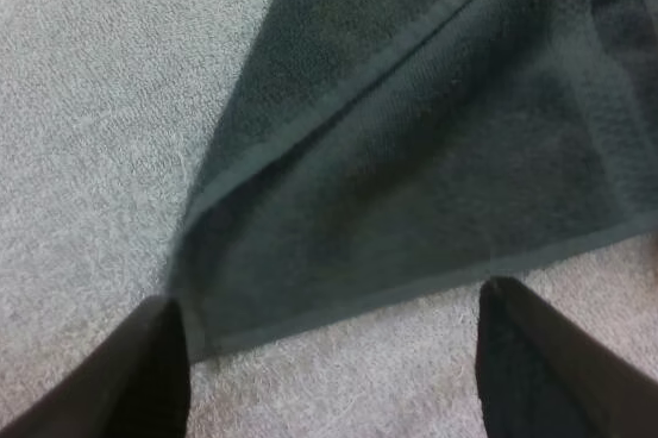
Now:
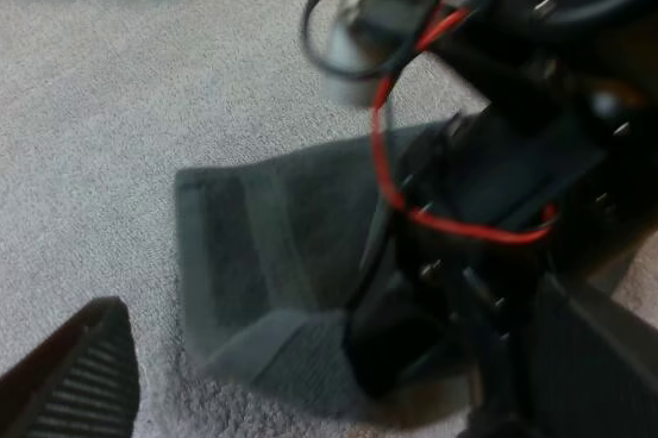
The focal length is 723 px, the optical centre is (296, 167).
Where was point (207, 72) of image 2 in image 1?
out of view
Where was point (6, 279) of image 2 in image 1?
[21, 35]
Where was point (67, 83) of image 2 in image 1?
out of view
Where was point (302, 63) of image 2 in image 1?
out of view
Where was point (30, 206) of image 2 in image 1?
out of view
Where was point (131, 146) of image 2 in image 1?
out of view
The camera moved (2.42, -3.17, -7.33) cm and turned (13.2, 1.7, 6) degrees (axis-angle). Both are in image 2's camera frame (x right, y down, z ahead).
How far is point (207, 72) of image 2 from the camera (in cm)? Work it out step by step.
Match in image 1: out of view, so can't triangulate
Depth by eye ≈ 49.8 cm
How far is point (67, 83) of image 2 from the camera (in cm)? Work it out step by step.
Match in image 1: out of view, so can't triangulate
Depth by eye ≈ 48.6 cm
